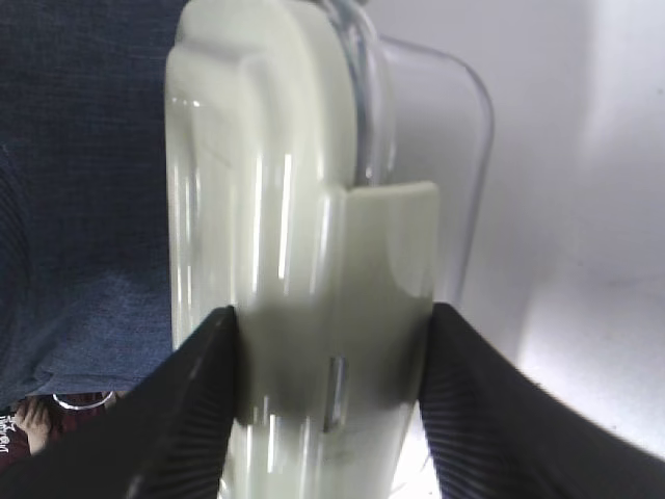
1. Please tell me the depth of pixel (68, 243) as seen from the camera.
Its depth is about 17.6cm.
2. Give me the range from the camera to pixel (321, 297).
That's 9.1cm.
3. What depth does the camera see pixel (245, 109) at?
Maybe 9.7cm.
